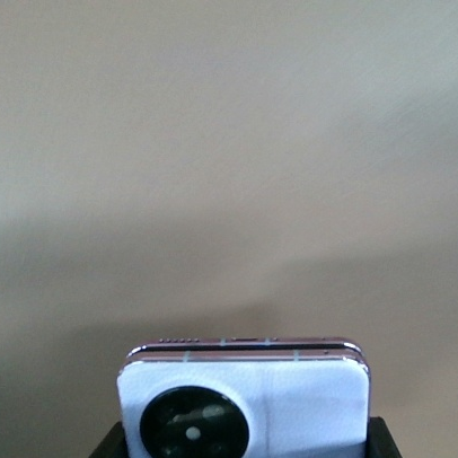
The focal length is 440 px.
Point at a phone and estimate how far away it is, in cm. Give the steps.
Location: (245, 429)
Edge pixels: (126, 439), (364, 439)
Apparent span = 364 - 126 = 238 px
Actual span: about 7.1 cm
Distance from the camera = focal length * actual span / apparent span = 440 * 7.1 / 238 = 13.1 cm
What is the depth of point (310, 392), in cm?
12.5
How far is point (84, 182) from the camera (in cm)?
21.4
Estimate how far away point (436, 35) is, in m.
0.211
